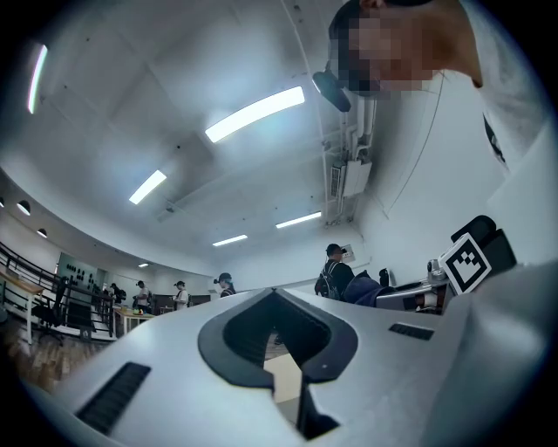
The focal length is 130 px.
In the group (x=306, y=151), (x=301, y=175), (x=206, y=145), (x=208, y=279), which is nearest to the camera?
(x=206, y=145)

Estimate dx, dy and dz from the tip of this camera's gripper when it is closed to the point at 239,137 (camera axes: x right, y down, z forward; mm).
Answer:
(-685, -1613, 1968)

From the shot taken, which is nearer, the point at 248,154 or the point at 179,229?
the point at 248,154

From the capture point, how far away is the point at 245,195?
127.18 inches

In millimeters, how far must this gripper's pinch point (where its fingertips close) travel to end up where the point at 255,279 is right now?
4970

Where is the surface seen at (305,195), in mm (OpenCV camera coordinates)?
(799, -782, 3522)

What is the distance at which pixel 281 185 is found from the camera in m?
3.141

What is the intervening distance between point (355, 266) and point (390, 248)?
1617 millimetres

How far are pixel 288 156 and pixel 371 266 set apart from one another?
4.100 m

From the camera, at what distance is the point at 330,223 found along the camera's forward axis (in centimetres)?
443.7

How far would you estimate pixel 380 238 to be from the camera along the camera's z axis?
9.165 ft

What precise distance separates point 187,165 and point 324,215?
13.487 feet

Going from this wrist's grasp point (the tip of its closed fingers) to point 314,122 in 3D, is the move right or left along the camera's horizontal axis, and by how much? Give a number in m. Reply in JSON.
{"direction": "right", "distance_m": 0.677}

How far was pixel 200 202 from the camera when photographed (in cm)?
314.4

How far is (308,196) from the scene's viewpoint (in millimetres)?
3609

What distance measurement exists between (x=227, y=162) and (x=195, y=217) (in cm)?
202.4

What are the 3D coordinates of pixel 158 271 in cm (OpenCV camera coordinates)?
(-688.3, 283.1, 579.5)

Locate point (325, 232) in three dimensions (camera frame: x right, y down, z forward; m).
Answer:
(1.749, 0.334, 4.495)

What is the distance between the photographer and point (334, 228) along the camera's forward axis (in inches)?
175.93

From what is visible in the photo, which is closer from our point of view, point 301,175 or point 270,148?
point 270,148

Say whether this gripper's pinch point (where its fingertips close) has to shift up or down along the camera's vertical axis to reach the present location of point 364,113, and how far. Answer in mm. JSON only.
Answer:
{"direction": "up", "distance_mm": 1468}

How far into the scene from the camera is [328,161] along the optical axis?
2551 millimetres

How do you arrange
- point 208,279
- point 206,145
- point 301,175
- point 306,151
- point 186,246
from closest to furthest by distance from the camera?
point 206,145 < point 306,151 < point 301,175 < point 186,246 < point 208,279

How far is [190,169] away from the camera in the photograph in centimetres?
242.3

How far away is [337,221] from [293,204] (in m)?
1.815

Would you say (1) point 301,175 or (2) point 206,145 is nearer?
(2) point 206,145

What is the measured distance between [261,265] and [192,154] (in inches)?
160.07
